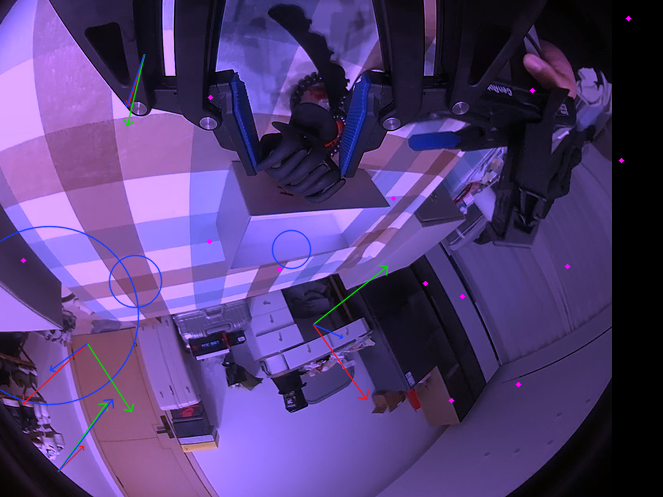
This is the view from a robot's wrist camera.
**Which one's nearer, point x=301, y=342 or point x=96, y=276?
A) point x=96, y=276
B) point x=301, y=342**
A

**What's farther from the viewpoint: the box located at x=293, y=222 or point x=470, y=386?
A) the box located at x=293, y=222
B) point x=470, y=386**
B

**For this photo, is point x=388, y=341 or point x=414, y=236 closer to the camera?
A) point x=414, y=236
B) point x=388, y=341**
A

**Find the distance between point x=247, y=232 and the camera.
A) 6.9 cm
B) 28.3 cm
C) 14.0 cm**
B

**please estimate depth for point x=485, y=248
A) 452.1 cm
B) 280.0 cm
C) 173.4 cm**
B

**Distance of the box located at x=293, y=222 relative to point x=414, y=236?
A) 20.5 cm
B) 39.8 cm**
B

